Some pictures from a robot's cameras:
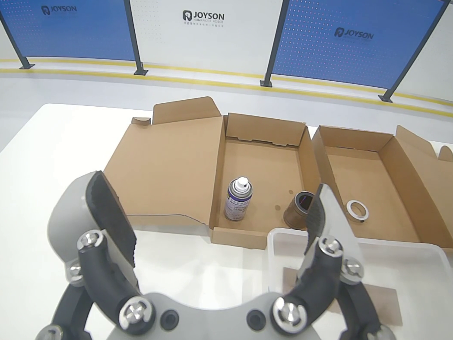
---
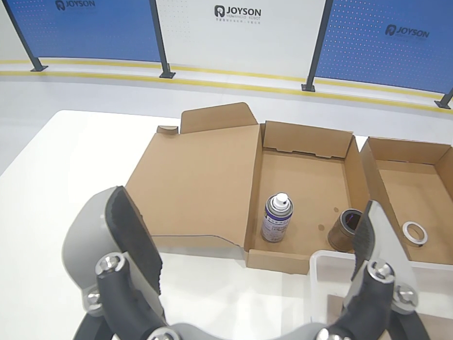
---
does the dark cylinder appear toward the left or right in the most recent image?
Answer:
right
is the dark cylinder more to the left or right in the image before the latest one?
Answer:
right
